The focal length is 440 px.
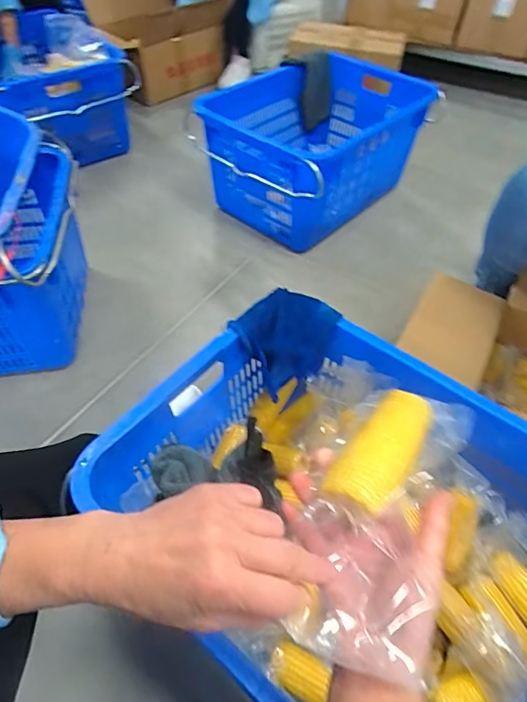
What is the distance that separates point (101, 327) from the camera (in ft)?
3.386

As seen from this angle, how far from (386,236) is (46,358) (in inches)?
36.95

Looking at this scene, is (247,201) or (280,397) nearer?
(280,397)

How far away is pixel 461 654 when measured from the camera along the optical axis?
1.703ft

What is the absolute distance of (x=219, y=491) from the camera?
0.288 meters

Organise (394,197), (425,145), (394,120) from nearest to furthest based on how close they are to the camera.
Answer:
(394,120), (394,197), (425,145)

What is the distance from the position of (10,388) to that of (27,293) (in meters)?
0.283

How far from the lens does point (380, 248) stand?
1.228 m

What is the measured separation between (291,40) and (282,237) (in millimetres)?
1290

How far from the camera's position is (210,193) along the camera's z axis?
1.350 metres

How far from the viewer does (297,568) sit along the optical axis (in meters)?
0.271

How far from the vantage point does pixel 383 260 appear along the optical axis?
1.209 m

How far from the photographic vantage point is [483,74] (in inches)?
70.61

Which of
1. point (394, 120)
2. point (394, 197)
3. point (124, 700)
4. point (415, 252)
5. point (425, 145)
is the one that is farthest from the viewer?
point (425, 145)

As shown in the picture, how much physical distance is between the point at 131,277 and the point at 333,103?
2.836 ft

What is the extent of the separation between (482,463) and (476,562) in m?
0.150

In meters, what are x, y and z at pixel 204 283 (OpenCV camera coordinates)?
(-0.153, -0.176, 1.150)

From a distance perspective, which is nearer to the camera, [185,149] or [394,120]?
[394,120]

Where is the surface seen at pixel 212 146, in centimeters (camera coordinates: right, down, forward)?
(-14.1, -56.3, 121.2)

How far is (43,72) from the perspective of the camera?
3.818ft

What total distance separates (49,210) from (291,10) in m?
1.667

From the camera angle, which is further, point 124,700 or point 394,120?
point 394,120

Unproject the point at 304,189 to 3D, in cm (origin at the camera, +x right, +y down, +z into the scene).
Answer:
(9.7, -38.4, 104.4)
